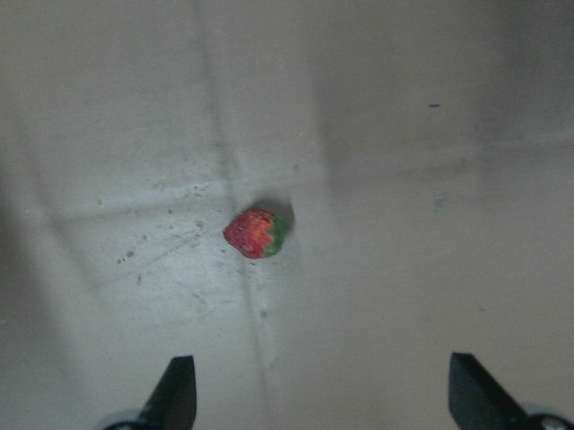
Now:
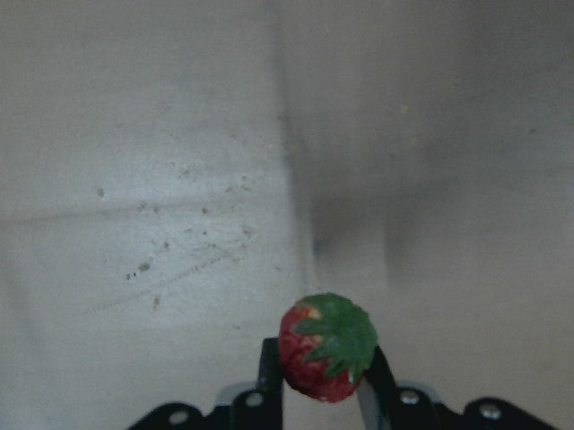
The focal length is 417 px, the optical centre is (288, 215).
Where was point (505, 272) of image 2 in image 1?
[386, 247]
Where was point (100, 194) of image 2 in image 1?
[99, 204]
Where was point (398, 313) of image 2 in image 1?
[313, 281]
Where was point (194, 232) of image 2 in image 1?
[163, 227]
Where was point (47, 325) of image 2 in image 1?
[63, 300]
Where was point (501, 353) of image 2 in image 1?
[393, 310]
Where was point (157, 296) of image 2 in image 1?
[139, 275]
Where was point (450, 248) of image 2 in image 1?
[344, 231]
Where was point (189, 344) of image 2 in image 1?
[164, 311]
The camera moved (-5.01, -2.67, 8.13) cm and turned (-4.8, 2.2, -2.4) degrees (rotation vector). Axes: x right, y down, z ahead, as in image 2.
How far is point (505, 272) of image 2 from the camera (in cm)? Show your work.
Match in image 1: (386, 247)
Lens distortion: small
Corrected for the turn = (386, 247) rotated by (4.8, -2.2, 2.4) degrees = (368, 216)
Shift in x = 368 − 505 = -137 px
Pixels from centre = 368 − 288 = 80 px
Depth = (focal length × move right − pixels from centre × move ahead) / shift = (417 × (-5.01) − 80 × 8.13) / (-137) = (-2089.17 − 650.4) / (-137) = -2739.57 / (-137) = 20.0 cm
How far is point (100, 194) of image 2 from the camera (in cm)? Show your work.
Match in image 1: (99, 204)
Lens distortion: small
Corrected for the turn = (99, 204) rotated by (4.8, -2.2, 2.4) degrees = (79, 160)
Shift in y = 160 − 194 = -34 px
Pixels from centre = 160 − 215 = -55 px
Depth = (focal length × move down − pixels from centre × move ahead) / shift = (417 × (-2.67) − (-55) × 8.13) / (-34) = (-1113.39 − (-447.15)) / (-34) = -666.24 / (-34) = 19.6 cm
